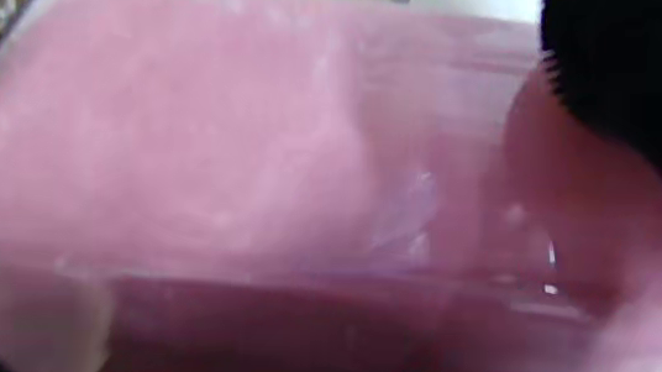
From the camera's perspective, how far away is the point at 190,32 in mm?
94

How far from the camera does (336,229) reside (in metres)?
0.076

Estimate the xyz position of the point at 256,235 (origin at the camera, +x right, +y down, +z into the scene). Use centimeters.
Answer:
(-0.8, 0.5, 7.6)

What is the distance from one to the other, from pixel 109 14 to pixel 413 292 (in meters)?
0.059

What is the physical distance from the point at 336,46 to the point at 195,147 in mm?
24

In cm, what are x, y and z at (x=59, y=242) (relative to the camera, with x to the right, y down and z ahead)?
(-3.0, 0.6, 7.9)

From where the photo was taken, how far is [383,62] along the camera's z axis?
3.54 inches

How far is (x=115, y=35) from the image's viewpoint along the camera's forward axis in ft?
0.311

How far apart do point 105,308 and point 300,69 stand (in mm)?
38

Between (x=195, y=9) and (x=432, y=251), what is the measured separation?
0.049m

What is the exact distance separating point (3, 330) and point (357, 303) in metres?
0.048

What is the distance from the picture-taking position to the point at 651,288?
0.232 feet

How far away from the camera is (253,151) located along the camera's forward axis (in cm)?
8.2

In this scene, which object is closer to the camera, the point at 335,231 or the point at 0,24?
the point at 335,231

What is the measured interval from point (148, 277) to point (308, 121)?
0.086ft

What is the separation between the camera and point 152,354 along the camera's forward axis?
89mm

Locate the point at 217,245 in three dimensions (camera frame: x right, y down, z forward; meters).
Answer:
(-0.012, 0.006, 0.075)

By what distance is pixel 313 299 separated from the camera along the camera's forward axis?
74mm

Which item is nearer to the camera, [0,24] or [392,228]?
[392,228]

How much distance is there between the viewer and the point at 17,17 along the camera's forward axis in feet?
0.330
